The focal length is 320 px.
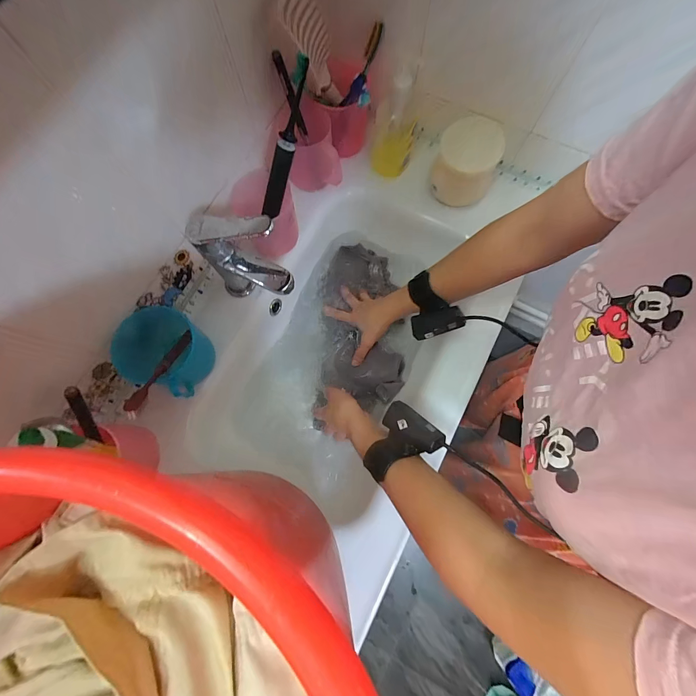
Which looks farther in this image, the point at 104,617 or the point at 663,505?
the point at 104,617

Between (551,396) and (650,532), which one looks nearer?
(650,532)

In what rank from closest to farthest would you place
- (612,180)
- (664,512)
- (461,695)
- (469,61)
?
(664,512) < (612,180) < (469,61) < (461,695)

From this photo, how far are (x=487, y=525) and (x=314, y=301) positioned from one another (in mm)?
446

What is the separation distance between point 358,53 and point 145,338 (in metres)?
0.686

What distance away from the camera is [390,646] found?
3.607 feet

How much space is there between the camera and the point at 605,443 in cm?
19.4

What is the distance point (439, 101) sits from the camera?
1.706ft

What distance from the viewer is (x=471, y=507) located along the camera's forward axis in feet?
1.005

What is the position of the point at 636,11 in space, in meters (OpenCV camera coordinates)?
(0.312, -0.363, 0.347)

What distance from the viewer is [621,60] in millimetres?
384

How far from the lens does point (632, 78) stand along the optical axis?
39.6 cm

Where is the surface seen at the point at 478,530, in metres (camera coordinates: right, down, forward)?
(0.114, 0.160, 0.282)

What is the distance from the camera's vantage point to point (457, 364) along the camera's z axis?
0.514 m

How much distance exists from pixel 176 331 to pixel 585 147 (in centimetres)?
65.4

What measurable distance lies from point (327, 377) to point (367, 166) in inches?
15.64

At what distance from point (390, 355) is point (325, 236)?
0.257 m

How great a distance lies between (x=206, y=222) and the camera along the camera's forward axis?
0.392 metres

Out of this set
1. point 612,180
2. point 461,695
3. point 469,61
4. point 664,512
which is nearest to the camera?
point 664,512

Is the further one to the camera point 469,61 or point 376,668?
point 376,668

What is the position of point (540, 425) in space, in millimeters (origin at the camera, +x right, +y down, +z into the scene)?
(151, 61, 252)

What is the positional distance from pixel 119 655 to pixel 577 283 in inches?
14.53

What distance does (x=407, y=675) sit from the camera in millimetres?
1081
